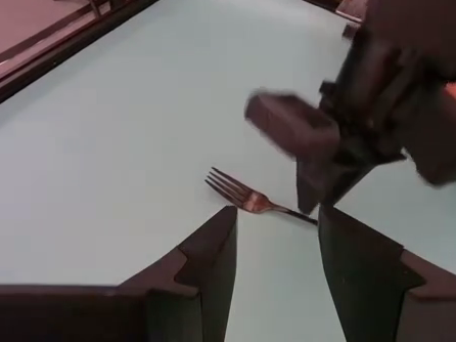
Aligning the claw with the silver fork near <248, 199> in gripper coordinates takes 0.008m to the left and 0.096m down.
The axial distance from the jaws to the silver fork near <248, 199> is 0.207m.
